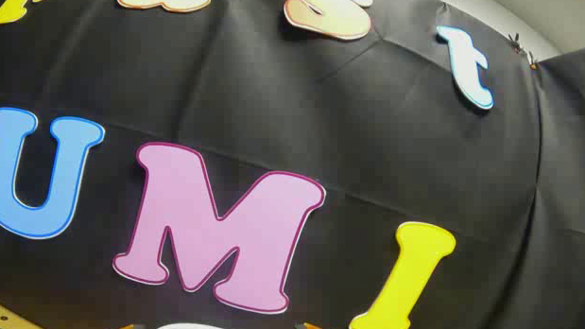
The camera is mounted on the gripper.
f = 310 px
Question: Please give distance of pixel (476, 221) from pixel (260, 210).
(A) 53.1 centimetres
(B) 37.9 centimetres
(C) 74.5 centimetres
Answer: A

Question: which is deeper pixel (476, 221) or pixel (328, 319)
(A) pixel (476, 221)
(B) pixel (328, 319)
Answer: A

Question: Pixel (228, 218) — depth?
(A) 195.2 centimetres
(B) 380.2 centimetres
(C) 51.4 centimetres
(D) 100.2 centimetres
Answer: C

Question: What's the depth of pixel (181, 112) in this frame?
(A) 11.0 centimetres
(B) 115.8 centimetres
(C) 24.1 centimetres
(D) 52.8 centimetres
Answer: D

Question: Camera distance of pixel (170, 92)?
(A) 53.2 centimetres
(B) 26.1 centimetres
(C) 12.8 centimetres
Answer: A

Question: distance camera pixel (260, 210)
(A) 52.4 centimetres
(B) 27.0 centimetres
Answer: A

